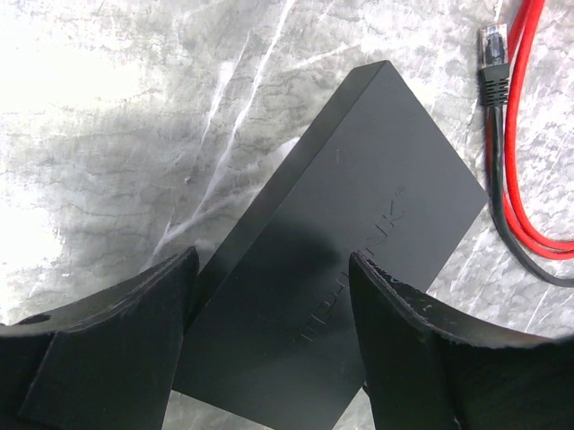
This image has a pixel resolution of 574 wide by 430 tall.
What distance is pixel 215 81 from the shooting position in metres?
0.141

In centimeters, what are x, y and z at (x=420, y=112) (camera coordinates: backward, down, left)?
(-15.5, -4.7, -6.0)

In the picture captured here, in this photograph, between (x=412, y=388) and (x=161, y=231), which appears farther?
(x=161, y=231)

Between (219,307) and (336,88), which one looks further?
(336,88)

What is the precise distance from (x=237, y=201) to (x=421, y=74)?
4.63 inches

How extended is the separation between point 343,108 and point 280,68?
0.033 metres

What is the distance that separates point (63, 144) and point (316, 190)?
9.5 cm

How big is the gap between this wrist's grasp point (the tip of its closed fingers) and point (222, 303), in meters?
0.028

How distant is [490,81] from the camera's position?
19.4 centimetres

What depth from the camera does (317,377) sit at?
0.533 feet

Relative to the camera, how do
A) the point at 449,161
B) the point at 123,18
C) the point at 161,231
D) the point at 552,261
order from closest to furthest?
the point at 123,18 < the point at 161,231 < the point at 449,161 < the point at 552,261

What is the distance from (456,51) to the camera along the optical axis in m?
0.189

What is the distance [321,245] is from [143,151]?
0.080 metres

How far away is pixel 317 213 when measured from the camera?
5.67 inches

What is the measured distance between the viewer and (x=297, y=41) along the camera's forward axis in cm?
15.2

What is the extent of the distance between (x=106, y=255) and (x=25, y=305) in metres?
0.033

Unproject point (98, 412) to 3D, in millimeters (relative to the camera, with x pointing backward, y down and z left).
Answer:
(-75, 42, 41)

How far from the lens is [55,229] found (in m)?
0.129

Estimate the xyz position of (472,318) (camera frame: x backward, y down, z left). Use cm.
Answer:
(-8.0, 2.3, -4.3)

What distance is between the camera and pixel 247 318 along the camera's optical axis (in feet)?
0.456

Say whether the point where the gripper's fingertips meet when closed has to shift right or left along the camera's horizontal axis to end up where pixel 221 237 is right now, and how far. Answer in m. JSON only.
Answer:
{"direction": "left", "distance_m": 0.023}

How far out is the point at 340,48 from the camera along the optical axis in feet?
0.527

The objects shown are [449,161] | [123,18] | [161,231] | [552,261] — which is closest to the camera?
[123,18]

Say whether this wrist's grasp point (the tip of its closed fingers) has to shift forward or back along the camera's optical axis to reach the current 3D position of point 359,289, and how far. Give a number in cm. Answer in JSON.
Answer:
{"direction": "back", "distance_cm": 2.0}

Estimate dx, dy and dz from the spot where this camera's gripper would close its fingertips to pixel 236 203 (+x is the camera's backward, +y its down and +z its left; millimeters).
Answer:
(-7, -24, 16)

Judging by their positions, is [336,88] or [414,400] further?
[336,88]

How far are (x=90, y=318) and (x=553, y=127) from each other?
291mm
